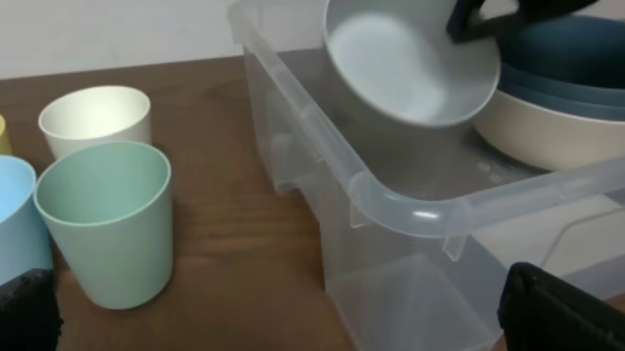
1. how long is the pale green cup near (x=103, y=189)
10 centimeters
2. Check whether the width of the pale green cup near (x=103, y=189) is under 10 centimeters.
yes
3. distance camera the pale green cup near (x=103, y=189)
31 centimeters
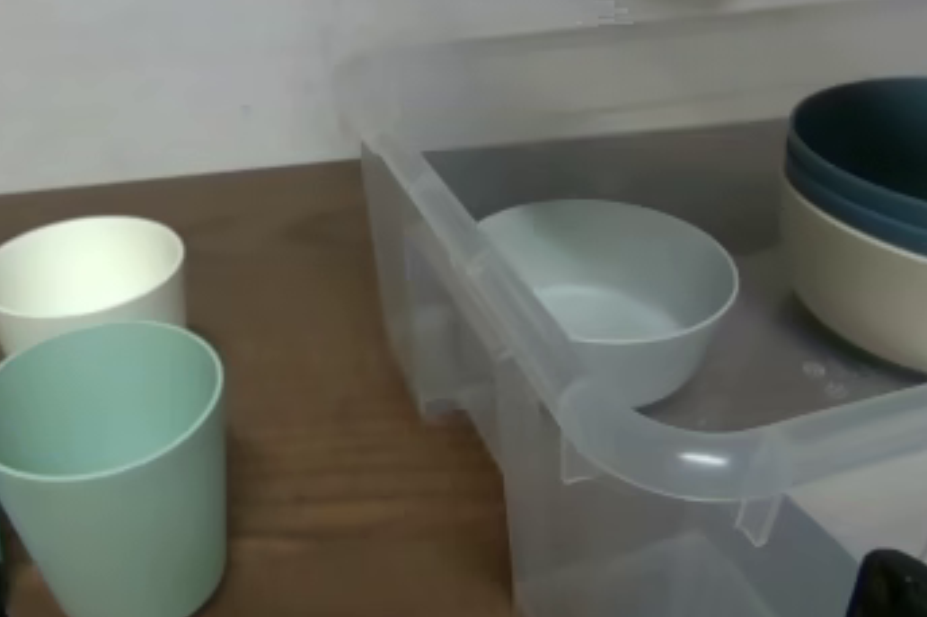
4. distance camera the pale green cup near (x=95, y=413)
31 centimeters
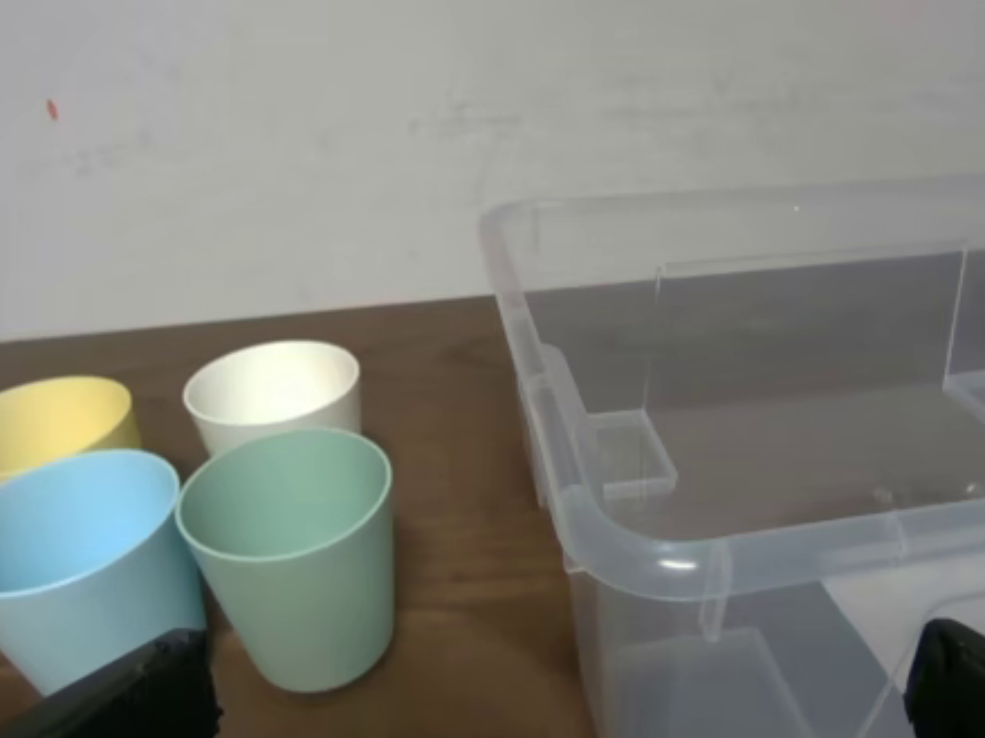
5. distance camera the light blue cup near (x=72, y=595)
23 centimeters
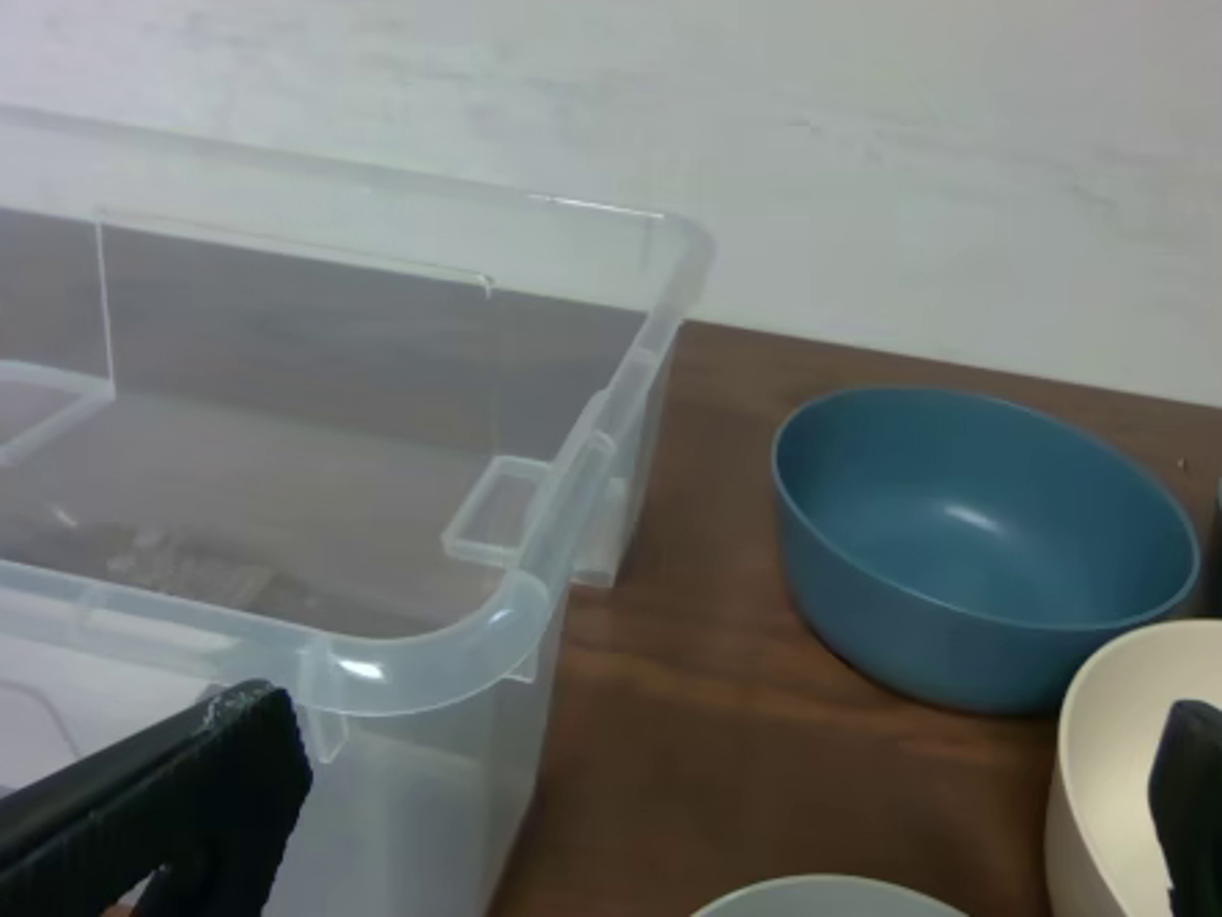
6. distance camera the container near (x=256, y=380)
44 centimeters
